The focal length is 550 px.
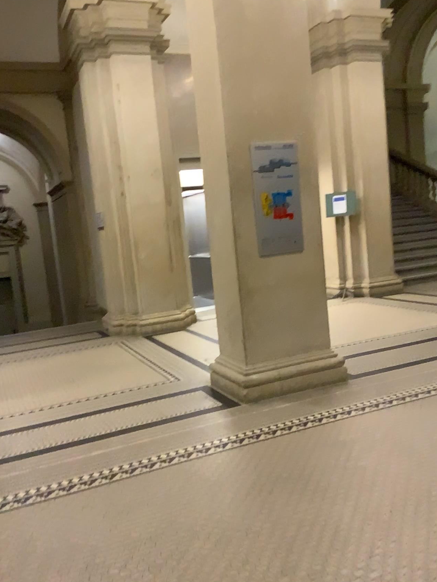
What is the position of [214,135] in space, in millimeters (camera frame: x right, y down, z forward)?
(-36, -1258, 4427)

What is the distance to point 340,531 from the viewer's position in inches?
99.7

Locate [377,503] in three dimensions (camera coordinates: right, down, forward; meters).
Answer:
(0.78, 1.05, 2.75)

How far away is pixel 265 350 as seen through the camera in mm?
4580

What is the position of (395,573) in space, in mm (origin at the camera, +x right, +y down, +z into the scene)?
(703, 1123, 2223)

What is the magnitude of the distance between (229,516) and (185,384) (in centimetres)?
223

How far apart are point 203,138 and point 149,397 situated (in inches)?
87.9

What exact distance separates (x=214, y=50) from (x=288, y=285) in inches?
77.8

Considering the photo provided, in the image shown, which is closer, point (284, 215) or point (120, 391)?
point (284, 215)

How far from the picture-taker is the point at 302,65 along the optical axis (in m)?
4.56

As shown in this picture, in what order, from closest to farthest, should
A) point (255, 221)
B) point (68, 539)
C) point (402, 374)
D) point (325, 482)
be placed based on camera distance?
point (68, 539) → point (325, 482) → point (255, 221) → point (402, 374)

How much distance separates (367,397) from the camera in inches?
170

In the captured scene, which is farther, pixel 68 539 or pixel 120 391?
pixel 120 391

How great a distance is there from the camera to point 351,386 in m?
4.62

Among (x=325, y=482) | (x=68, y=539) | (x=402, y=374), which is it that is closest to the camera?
(x=68, y=539)

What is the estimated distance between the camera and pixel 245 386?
4536mm

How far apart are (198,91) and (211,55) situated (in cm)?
29

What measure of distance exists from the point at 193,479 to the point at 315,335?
78.7 inches

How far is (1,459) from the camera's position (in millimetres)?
3727

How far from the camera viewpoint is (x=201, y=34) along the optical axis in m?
4.25

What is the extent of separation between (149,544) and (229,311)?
7.51ft

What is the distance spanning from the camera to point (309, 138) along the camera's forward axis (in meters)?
4.65

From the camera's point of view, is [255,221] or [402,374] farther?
[402,374]
